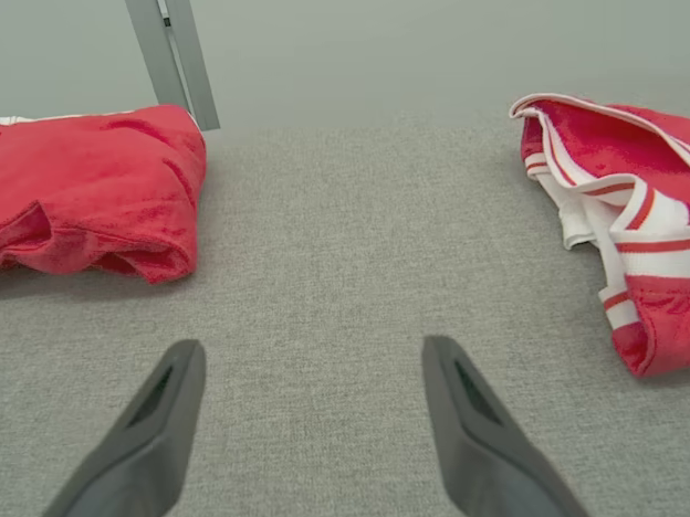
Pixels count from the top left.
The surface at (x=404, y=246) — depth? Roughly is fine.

It's about 28 centimeters away.

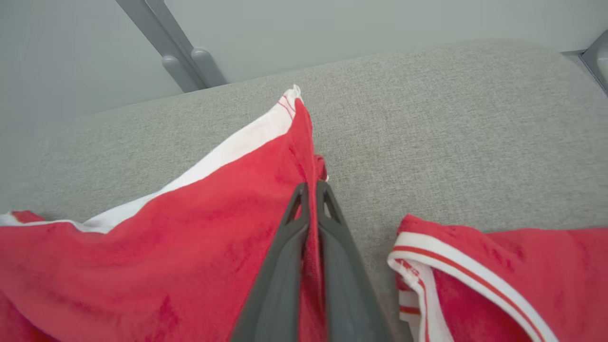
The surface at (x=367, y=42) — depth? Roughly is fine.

It's about 52 centimeters away.

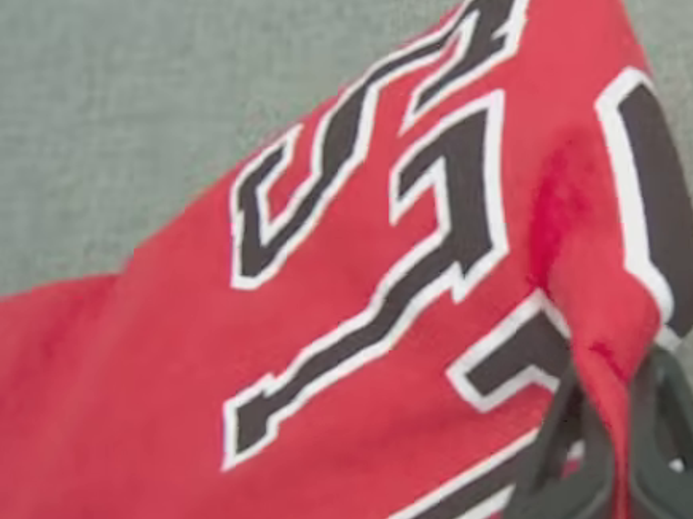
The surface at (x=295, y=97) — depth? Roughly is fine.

It's about 21 centimeters away.

